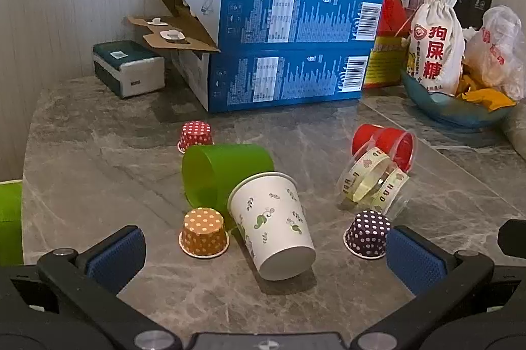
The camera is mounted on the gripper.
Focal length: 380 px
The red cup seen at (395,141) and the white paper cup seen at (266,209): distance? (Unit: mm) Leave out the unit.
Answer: 209
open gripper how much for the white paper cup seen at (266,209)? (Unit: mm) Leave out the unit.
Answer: 59
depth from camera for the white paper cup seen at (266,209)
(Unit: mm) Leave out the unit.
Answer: 330
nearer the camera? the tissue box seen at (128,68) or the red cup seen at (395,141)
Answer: red cup
